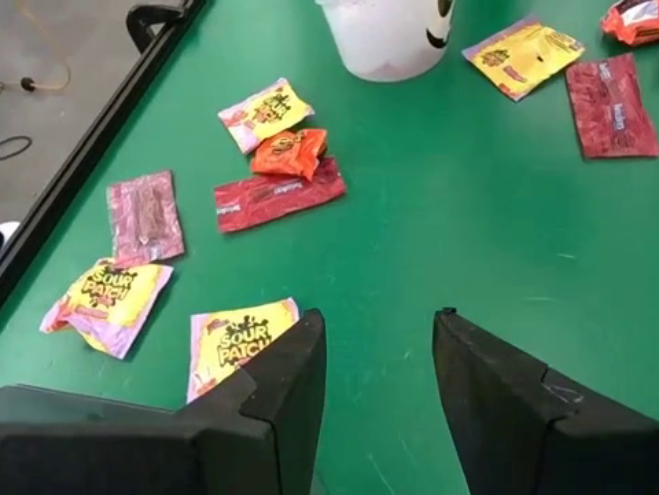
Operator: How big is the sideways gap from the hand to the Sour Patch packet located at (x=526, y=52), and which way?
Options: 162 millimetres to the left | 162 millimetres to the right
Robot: 162 millimetres to the right
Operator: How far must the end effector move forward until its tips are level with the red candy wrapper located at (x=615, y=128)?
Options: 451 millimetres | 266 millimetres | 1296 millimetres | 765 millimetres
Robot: 266 millimetres
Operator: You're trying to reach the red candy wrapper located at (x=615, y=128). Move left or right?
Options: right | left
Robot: right
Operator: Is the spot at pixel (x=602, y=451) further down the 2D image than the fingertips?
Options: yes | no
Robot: yes
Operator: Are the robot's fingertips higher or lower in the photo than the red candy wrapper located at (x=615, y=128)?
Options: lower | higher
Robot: lower
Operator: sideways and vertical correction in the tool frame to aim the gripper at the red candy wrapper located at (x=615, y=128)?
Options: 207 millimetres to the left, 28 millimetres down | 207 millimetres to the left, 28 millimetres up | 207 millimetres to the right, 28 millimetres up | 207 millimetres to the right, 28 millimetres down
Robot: 207 millimetres to the right, 28 millimetres up
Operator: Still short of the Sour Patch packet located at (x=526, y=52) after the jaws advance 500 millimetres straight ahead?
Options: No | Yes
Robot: No
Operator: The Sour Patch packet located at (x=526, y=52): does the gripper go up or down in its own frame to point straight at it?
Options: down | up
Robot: up
